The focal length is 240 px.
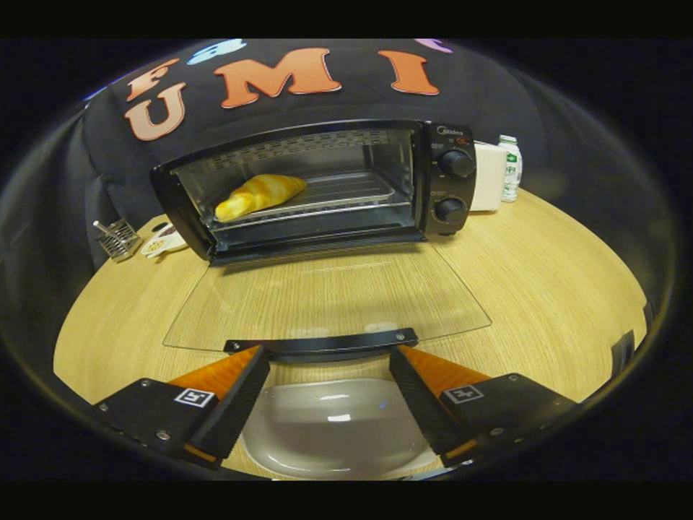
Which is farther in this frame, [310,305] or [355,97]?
[355,97]

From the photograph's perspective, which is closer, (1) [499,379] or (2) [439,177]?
(1) [499,379]

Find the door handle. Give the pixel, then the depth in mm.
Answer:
(323, 341), 177 mm

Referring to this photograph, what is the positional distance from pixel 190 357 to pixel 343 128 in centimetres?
31.9

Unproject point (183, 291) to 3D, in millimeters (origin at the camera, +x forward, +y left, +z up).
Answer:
(291, 243, -52)

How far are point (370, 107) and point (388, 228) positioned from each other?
649 millimetres

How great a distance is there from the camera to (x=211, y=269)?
330 millimetres

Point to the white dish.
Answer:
[332,427]

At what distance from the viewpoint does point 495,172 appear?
322 millimetres

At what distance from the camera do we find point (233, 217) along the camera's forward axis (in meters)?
0.266

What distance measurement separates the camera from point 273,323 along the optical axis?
23.1 cm

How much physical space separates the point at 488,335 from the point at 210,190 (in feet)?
1.348

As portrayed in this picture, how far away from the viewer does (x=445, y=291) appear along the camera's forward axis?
0.803ft

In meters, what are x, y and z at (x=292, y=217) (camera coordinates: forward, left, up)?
(0.301, 0.070, 0.065)

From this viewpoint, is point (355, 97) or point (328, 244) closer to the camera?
point (328, 244)

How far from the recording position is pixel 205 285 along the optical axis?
29.6 centimetres

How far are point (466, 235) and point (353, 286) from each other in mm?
209

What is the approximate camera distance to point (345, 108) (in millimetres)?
640

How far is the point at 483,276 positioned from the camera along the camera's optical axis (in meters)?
0.256
